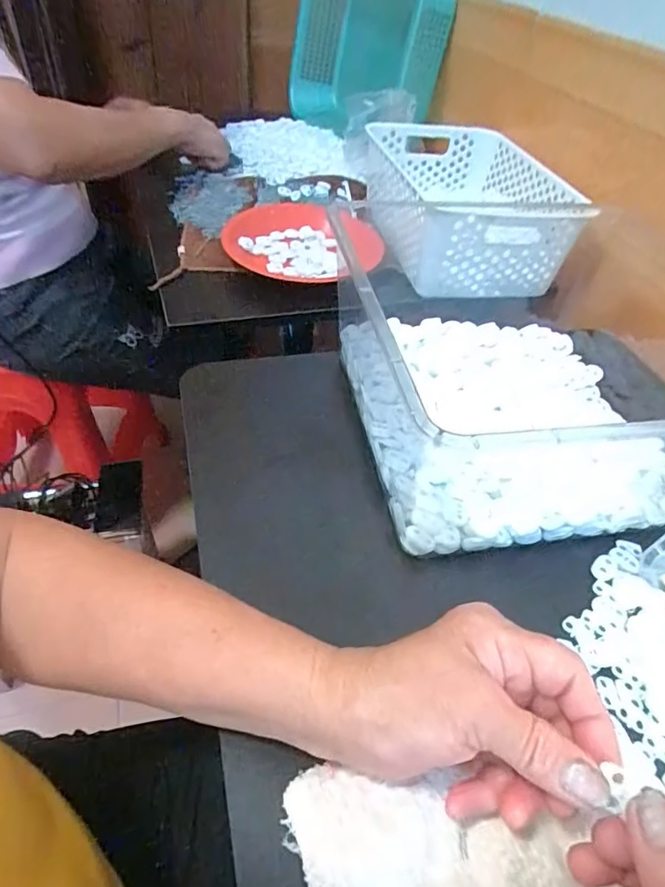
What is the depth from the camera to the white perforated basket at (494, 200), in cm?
68.8
